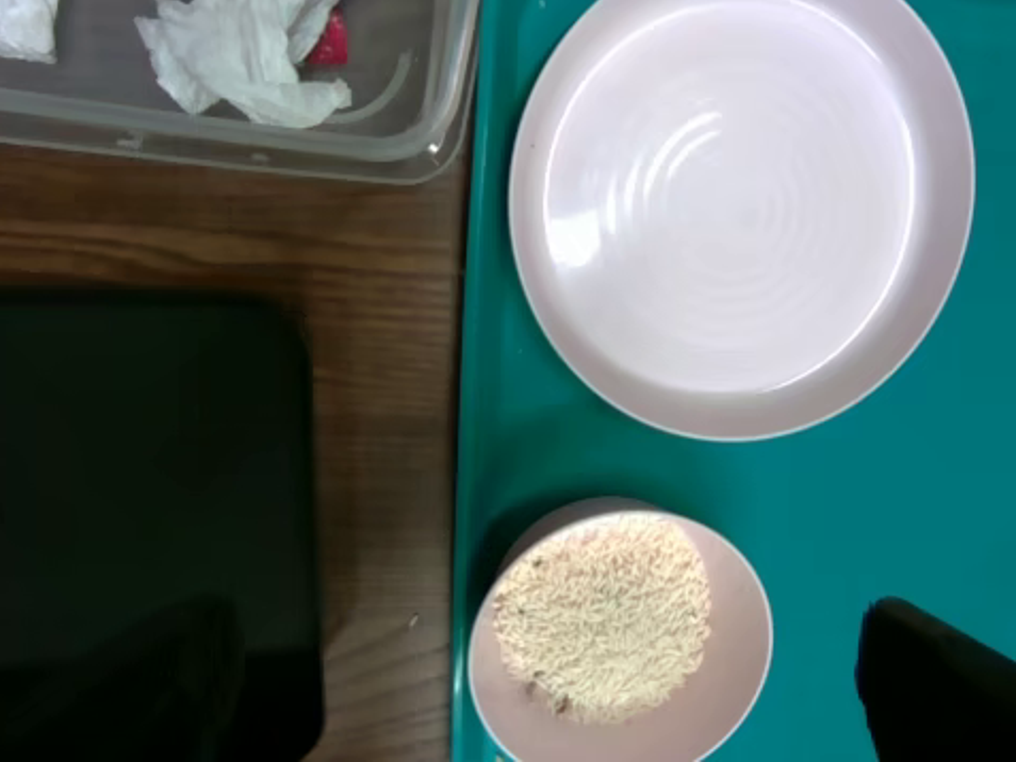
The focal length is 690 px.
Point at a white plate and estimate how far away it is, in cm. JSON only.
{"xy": [744, 173], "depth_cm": 27.5}
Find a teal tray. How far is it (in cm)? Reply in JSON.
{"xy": [927, 503], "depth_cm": 32.5}
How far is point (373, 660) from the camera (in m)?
0.302
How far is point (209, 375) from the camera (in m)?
0.263
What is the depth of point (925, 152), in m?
0.279
